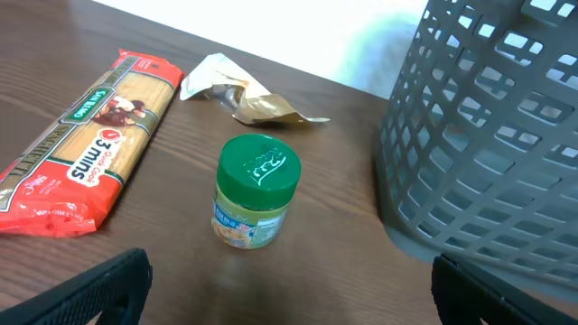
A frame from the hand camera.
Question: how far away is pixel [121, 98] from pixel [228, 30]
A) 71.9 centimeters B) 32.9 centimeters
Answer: B

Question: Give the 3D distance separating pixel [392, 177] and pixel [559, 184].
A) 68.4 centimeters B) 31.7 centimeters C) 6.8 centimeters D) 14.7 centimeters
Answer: D

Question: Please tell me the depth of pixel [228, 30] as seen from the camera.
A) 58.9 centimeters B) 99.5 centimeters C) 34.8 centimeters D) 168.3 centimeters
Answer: A

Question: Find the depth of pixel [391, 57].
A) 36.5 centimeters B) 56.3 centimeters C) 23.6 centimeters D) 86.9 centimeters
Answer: B

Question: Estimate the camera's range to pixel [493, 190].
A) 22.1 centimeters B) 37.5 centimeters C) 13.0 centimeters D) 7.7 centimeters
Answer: A

